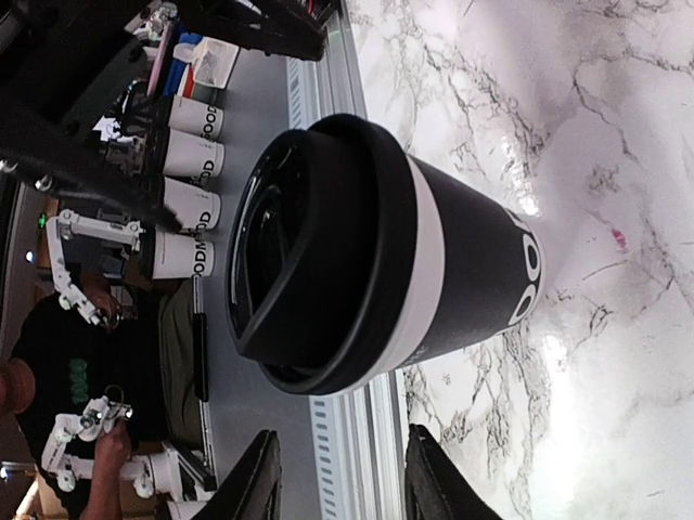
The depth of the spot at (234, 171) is 0.545 m.
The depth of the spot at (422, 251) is 0.088 m.
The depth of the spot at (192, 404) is 0.744 m.
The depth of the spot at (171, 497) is 0.768 m.
